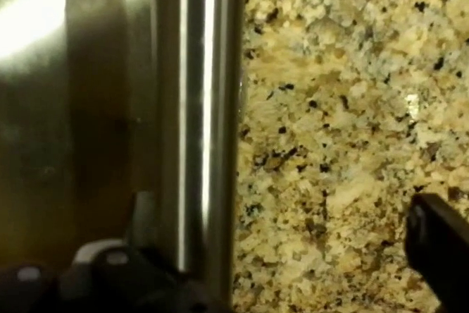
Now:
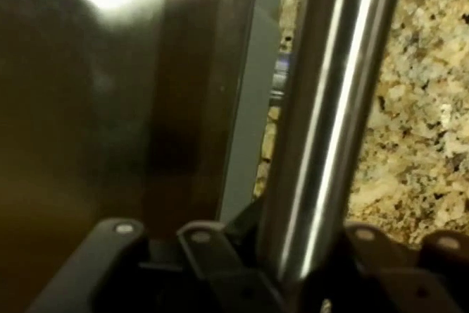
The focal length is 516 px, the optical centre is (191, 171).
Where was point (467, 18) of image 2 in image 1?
[420, 6]
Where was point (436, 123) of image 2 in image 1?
[404, 115]
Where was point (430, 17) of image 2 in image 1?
[381, 10]
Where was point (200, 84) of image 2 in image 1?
[114, 120]
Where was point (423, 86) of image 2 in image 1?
[385, 80]
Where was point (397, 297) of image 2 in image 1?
on the gripper
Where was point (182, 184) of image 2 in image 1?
[112, 219]
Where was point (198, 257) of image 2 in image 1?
on the gripper
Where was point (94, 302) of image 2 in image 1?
on the gripper
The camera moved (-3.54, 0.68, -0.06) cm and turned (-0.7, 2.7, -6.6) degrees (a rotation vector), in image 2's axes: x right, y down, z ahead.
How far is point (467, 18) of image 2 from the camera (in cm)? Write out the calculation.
Same point in image 1: (420, 6)
Lens distortion: small
Corrected for the turn = (420, 6) rotated by (0.7, -2.7, 6.6) degrees = (410, 28)
Disparity in x = 410 − 467 = -57 px
Pixels from centre = 410 − 191 = 219 px
Depth = (focal length × move right − pixels from centre × move ahead) / disparity = (516 × (-3.54) − 219 × (-0.06)) / (-57) = (-1826.64 − (-13.14)) / (-57) = -1813.5 / (-57) = 31.8 cm
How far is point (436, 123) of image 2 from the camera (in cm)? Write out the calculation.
Same point in image 1: (404, 115)
Lens distortion: small
Corrected for the turn = (404, 115) rotated by (0.7, -2.7, 6.6) degrees = (382, 133)
Disparity in x = 382 − 436 = -54 px
Pixels from centre = 382 − 191 = 191 px
Depth = (focal length × move right − pixels from centre × move ahead) / disparity = (516 × (-3.54) − 191 × (-0.06)) / (-54) = (-1826.64 − (-11.46)) / (-54) = -1815.18 / (-54) = 33.6 cm
